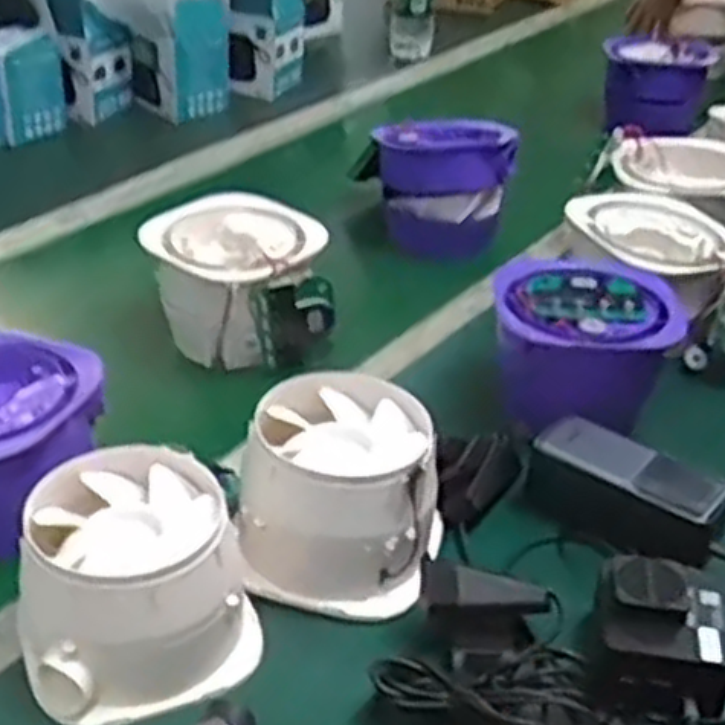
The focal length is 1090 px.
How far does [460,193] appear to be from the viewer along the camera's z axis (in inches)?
43.01

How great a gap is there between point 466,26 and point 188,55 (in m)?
0.692

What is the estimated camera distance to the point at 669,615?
61.5 cm

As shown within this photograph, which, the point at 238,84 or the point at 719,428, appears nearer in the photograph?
the point at 719,428

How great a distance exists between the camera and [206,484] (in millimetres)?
644

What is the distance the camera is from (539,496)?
77.6 centimetres

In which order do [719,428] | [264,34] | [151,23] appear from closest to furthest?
[719,428] → [151,23] → [264,34]

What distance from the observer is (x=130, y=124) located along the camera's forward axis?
1357 mm

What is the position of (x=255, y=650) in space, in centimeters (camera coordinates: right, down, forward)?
(-6.3, 17.1, 64.0)

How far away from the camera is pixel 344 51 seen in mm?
1712

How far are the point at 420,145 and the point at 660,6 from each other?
0.788 metres

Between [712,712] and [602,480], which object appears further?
[602,480]

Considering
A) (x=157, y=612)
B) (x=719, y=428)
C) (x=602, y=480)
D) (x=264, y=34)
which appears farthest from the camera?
(x=264, y=34)

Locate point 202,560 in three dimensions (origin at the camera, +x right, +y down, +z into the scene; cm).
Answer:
(-8.7, 10.8, 58.7)

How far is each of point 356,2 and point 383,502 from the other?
1.245 m

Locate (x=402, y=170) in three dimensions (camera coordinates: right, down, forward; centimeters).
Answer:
(3.9, -19.2, 109.1)

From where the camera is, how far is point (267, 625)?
65.9 centimetres

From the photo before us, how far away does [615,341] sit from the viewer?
2.564 ft

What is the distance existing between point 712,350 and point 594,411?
150 millimetres

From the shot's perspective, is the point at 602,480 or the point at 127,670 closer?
the point at 127,670

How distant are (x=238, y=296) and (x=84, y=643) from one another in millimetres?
354

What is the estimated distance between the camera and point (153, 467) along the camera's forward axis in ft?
2.158

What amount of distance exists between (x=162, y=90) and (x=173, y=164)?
0.108m
